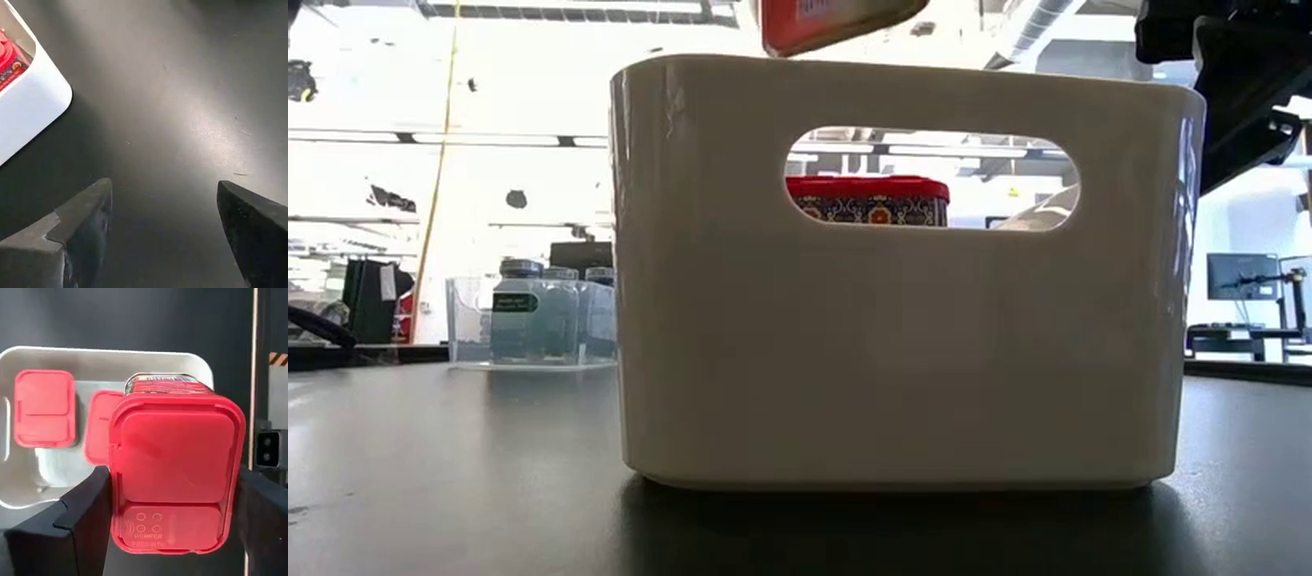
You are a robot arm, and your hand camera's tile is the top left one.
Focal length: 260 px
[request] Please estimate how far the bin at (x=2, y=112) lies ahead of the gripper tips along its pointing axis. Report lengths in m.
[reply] About 0.113m, forward only.
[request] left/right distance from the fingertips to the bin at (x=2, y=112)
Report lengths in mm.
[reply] 125mm to the left, approximately.
